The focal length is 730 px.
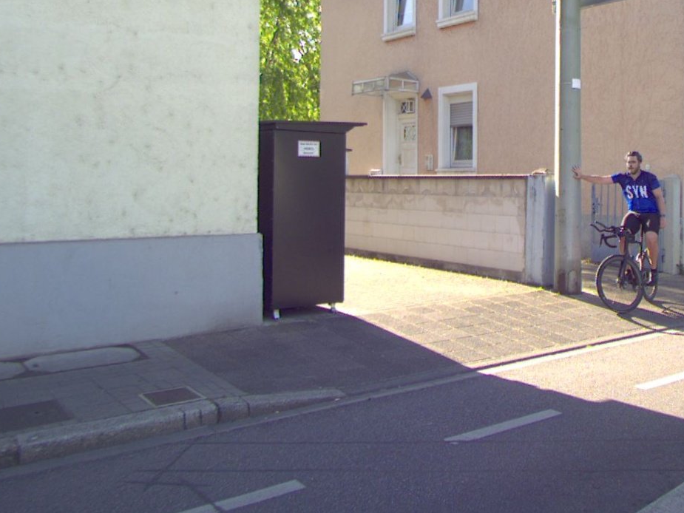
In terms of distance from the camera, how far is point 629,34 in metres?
12.1

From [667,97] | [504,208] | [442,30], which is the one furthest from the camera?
[442,30]

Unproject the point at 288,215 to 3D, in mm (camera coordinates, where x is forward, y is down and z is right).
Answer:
(7561, -405, -528)

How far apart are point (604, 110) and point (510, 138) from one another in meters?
2.41

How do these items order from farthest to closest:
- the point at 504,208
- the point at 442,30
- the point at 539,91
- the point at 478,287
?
the point at 442,30
the point at 539,91
the point at 504,208
the point at 478,287

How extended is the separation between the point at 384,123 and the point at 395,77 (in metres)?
1.21

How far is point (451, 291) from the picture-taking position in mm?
9044

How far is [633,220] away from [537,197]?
1.33m

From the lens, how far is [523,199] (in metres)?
9.92

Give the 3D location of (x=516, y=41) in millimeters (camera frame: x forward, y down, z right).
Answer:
(14369, -4201, 3548)

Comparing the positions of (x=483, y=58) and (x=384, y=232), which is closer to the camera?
(x=384, y=232)

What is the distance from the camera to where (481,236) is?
35.1 ft

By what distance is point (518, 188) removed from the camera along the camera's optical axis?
9989 mm

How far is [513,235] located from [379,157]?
901 cm

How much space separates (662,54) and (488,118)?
4.33m

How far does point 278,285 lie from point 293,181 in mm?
1024

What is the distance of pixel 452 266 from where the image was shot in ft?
36.8

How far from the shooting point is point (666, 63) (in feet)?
37.8

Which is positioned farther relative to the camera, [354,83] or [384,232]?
[354,83]

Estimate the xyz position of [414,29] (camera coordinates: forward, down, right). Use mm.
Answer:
(17143, -5206, 1722)

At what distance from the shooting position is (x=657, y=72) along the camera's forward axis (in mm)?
11704

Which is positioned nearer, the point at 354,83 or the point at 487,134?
the point at 487,134

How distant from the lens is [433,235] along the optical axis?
11.6 m
